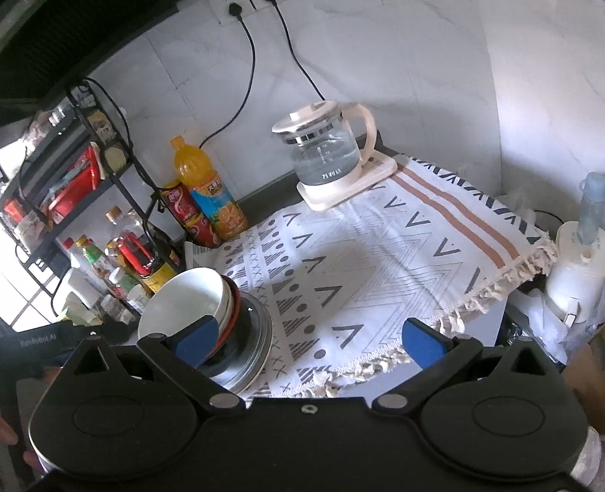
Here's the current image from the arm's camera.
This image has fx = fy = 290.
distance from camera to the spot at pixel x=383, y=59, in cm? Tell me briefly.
Along the camera's viewing axis, the spot at pixel x=383, y=59 is 61.4 centimetres out.

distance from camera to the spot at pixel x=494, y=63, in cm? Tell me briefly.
Along the camera's viewing axis, the spot at pixel x=494, y=63 is 64.2 centimetres out.

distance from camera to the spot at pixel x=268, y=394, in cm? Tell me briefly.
Along the camera's viewing axis, the spot at pixel x=268, y=394 is 34.2 centimetres out.

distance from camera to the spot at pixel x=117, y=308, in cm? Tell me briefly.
Along the camera's viewing axis, the spot at pixel x=117, y=308 is 57.2 centimetres out.

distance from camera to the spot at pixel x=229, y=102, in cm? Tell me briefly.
Along the camera's viewing axis, the spot at pixel x=229, y=102 is 57.9 centimetres out.

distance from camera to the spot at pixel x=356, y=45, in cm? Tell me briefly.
Along the camera's viewing axis, the spot at pixel x=356, y=45 is 57.8 centimetres out.

